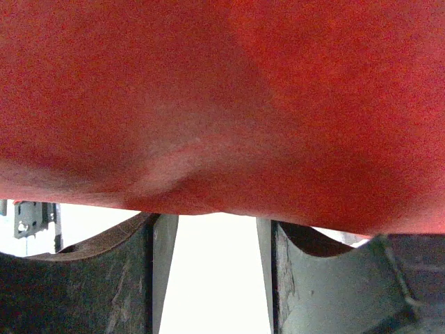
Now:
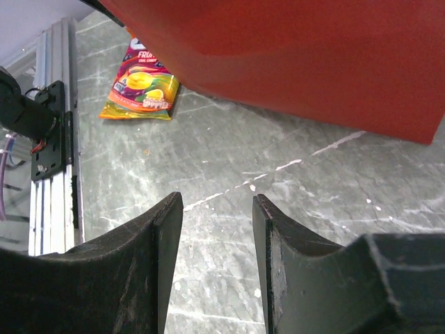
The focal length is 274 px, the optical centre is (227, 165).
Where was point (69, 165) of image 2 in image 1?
[51, 223]
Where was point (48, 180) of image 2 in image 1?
[32, 236]
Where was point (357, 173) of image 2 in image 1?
hidden
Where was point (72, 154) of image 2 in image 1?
[55, 209]
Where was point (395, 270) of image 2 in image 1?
on the gripper
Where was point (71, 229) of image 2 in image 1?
hidden
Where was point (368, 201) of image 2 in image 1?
out of view
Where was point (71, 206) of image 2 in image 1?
hidden
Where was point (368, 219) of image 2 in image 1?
out of view
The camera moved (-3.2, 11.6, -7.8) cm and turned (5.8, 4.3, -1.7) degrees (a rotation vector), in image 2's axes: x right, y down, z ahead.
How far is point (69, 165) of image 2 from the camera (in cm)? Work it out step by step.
In image 1: (51, 223)
Lens distortion: small
With the camera's turn undone = (51, 223) rotated by (-5.8, -4.3, 1.7) degrees = (13, 251)
Shift in y = 251 - 165 = 86 px
Pixels from centre = 251 - 165 = 86 px
Depth = (focal length * move down - pixels from centre * move ahead) / shift = (274 * 11.6 - 86 * (-7.8)) / 86 = (3178.4 - (-670.8)) / 86 = 3849.2 / 86 = 44.8 cm
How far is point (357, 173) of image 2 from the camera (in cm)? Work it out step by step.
In image 1: hidden, so can't triangulate
Estimated depth ~ 28.1 cm
